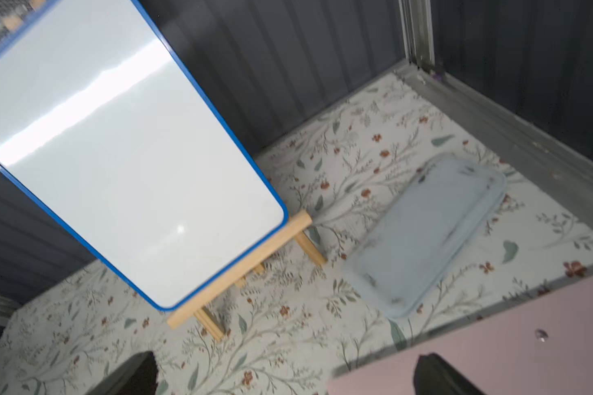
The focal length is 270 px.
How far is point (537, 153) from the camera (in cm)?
36.2
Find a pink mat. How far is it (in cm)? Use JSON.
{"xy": [544, 352], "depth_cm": 22.8}
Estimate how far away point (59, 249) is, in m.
0.672
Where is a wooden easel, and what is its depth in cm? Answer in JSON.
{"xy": [242, 269], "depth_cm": 33.5}
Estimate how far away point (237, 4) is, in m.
0.443
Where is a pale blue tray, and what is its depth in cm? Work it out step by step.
Position in the image: (430, 234)
Endpoints: (367, 301), (479, 162)
Span in pixels = sqrt((479 - 367)**2 + (301 - 162)**2) = 179 px
Real span ~ 20.5 cm
Depth = focal length * real span / span in pixels = 270 * 20.5 / 179 = 30.9 cm
